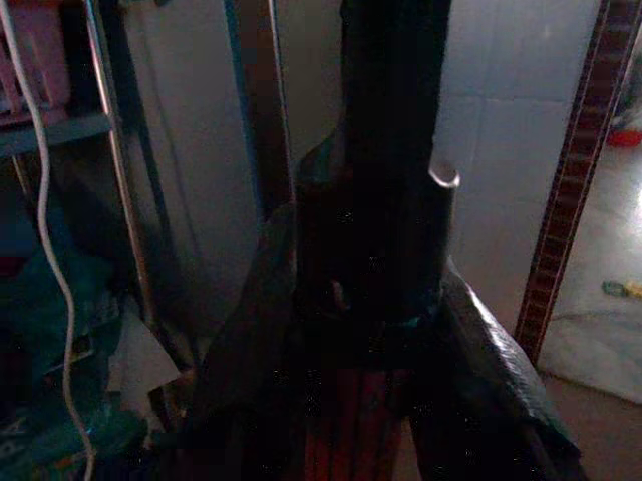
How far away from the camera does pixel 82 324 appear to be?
2.116ft

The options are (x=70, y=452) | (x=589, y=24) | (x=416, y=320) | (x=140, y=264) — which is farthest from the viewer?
(x=589, y=24)

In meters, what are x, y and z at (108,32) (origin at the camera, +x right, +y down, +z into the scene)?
(-0.272, -0.258, 0.518)

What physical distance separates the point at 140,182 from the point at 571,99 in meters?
0.834

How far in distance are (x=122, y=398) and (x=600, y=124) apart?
38.87 inches

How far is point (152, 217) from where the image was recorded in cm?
66.0

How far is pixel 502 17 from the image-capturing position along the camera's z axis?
83.8 centimetres

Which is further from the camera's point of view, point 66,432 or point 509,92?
point 509,92

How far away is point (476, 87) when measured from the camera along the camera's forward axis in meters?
0.922

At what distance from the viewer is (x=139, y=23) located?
48.8 centimetres

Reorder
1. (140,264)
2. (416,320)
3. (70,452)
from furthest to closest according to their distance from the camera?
(140,264), (70,452), (416,320)

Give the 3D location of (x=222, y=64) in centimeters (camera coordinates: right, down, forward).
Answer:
(-11.4, -19.1, 45.4)

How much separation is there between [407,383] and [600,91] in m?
0.967

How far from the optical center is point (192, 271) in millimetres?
675

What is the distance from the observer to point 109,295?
72.0cm

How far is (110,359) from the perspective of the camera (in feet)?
1.973

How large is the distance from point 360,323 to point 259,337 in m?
0.015

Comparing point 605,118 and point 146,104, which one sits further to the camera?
point 605,118

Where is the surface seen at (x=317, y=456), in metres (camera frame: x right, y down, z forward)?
(-0.002, 0.044, 0.082)

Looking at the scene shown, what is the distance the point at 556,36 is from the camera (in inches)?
31.71

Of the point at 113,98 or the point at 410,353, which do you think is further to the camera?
the point at 113,98

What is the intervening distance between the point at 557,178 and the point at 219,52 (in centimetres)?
79.7

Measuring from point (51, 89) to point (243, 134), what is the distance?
22.0 cm
